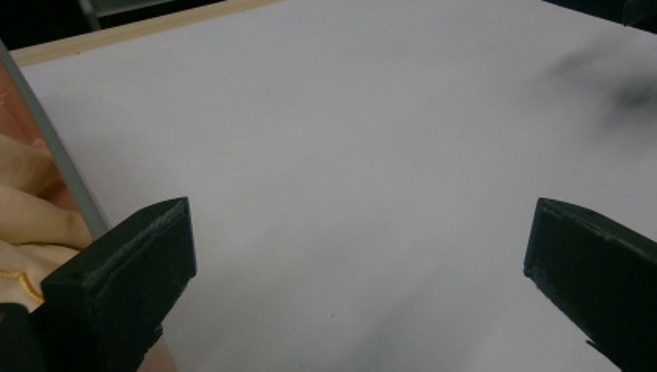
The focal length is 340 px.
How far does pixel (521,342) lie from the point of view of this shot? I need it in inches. 7.0 inches or so.
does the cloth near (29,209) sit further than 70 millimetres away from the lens yes
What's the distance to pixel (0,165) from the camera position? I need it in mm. About 168 millimetres.
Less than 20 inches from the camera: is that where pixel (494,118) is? yes
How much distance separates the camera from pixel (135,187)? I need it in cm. Roughly 23.6 centimetres from the viewpoint.
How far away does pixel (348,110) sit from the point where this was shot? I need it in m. About 0.309 metres.
